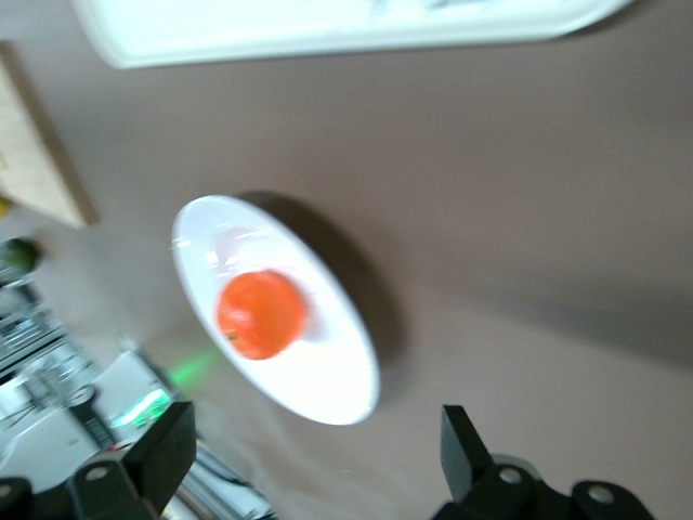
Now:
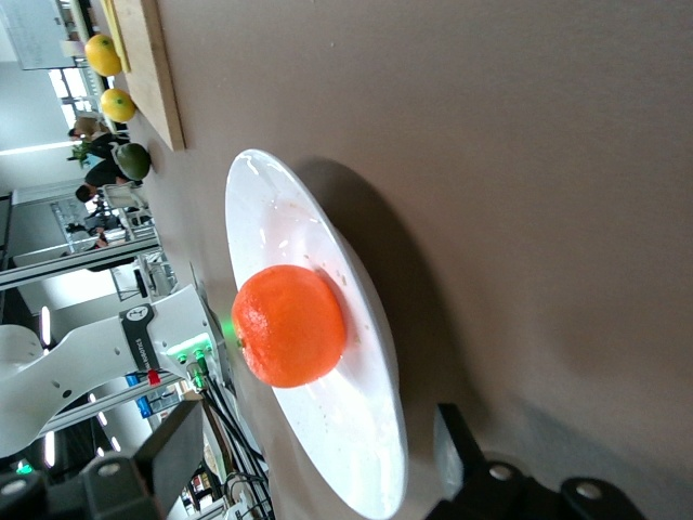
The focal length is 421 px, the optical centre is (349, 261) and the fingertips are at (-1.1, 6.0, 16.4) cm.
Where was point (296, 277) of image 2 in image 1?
[257, 278]
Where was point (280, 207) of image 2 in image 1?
[228, 234]
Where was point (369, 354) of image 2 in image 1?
[326, 314]
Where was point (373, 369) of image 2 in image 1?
[331, 324]
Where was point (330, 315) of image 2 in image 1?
[289, 296]
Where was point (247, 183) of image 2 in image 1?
[196, 226]
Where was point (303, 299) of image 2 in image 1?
[268, 290]
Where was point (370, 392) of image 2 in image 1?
[336, 339]
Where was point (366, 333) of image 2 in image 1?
[321, 298]
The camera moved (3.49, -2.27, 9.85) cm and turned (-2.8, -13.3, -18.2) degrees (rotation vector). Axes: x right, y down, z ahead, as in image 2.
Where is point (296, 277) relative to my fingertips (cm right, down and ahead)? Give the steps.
Same point in image 1: (257, 278)
Lens distortion: small
Without the rotation = (257, 278) rotated by (2.8, 13.3, 18.2) degrees = (357, 244)
Parallax in x = 357 - 296 = 61 px
Pixels from centre = 357 - 349 = 8 px
Depth = (focal length * move right - pixels from centre * move ahead) / parallax = (421 * 3.49 - 8 * 9.85) / 61 = (1469.29 - 78.8) / 61 = 1390.49 / 61 = 22.8 cm
Right of the camera = (x - centre x) * depth / focal length = (296 - 349) * 22.8 / 421 = -2.9 cm
Down from the camera = (y - centre y) * depth / focal length = (277 - 261) * 22.8 / 421 = 0.9 cm
Offset = (right, down, depth) - fingertips = (-2.9, 0.9, 22.8) - (-1.1, 6.0, 16.4) = (-1.8, -5.1, 6.4) cm
Between the fingers? no
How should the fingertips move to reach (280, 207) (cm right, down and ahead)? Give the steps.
Same point in image 1: (228, 234)
Lens distortion: small
Without the rotation = (228, 234) rotated by (2.8, 13.3, 18.2) degrees = (344, 195)
Parallax in x = 344 - 280 = 64 px
Pixels from centre = 344 - 349 = -5 px
Depth = (focal length * move right - pixels from centre * move ahead) / parallax = (421 * 3.49 - (-5) * 9.85) / 64 = (1469.29 - (-49.25)) / 64 = 1518.54 / 64 = 23.7 cm
Right of the camera = (x - centre x) * depth / focal length = (280 - 349) * 23.7 / 421 = -3.9 cm
Down from the camera = (y - centre y) * depth / focal length = (207 - 261) * 23.7 / 421 = -3.0 cm
Offset = (right, down, depth) - fingertips = (-3.9, -3.0, 23.7) - (-1.1, 6.0, 16.4) = (-2.8, -9.0, 7.3) cm
Between the fingers? no
